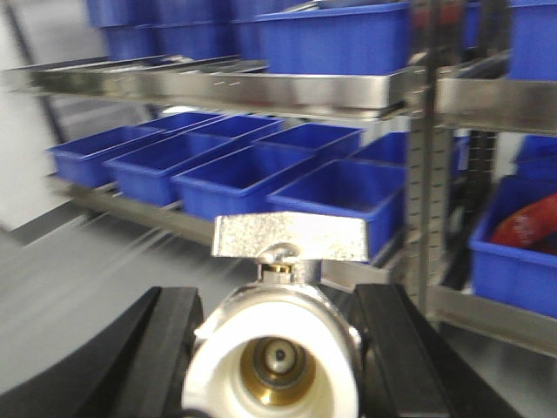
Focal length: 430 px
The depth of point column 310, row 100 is 96.9 cm.
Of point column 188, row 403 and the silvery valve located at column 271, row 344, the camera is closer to point column 188, row 403.
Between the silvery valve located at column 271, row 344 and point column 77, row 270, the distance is 234.2 cm.
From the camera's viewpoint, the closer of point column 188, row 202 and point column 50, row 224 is point column 188, row 202.
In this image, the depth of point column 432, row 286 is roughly 104.3 cm.
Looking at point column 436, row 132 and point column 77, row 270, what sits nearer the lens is point column 436, row 132.
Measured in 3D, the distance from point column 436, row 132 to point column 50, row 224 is 246.8 cm.
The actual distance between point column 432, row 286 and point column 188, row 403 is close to 105.0 cm.
